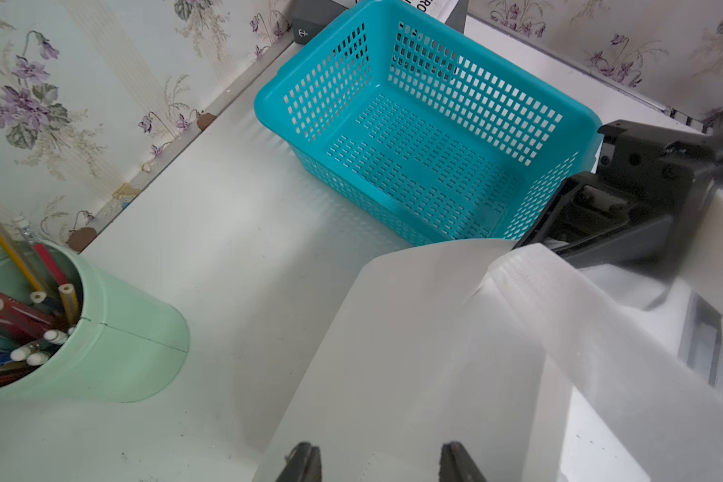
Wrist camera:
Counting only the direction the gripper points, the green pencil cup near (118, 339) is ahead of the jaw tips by 144 millimeters.
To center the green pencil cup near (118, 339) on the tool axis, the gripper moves 209 millimeters left and 69 millimeters down.
